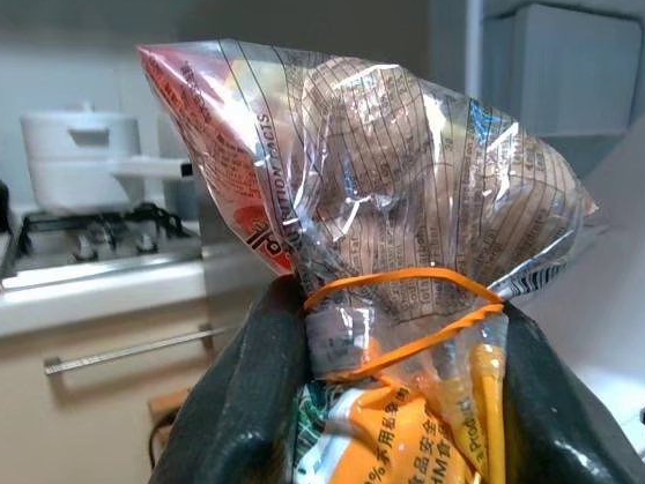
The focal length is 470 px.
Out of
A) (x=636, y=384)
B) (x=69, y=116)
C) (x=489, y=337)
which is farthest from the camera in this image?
(x=69, y=116)

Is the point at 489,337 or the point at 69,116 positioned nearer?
the point at 489,337

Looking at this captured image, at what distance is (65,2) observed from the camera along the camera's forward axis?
89.8cm

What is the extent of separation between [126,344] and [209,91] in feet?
1.948

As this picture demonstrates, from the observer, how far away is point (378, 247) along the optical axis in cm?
7.4

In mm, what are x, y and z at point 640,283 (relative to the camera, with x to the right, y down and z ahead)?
(341, 45, 489)

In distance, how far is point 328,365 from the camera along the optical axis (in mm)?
68

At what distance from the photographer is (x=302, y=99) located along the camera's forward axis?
0.262ft

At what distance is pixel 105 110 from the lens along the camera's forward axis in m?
0.971

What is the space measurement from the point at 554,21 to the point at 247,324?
418 mm

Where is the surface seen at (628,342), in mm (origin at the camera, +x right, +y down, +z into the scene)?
(341, 112, 509)

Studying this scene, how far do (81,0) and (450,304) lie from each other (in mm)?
1065

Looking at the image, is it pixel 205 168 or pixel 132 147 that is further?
pixel 132 147

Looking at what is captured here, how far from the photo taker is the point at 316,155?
0.250 feet

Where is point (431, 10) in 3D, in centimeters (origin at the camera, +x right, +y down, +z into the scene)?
(5.0, -10.6, 21.6)

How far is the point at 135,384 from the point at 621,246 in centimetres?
60.9

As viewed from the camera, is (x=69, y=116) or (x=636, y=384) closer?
(x=636, y=384)

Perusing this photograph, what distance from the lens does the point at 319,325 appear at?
71 mm

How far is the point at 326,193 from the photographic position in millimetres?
75

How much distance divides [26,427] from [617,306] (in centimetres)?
69.9

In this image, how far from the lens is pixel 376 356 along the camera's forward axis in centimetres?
6.6

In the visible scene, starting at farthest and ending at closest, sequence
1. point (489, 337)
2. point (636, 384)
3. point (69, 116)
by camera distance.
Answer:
point (69, 116) > point (636, 384) > point (489, 337)
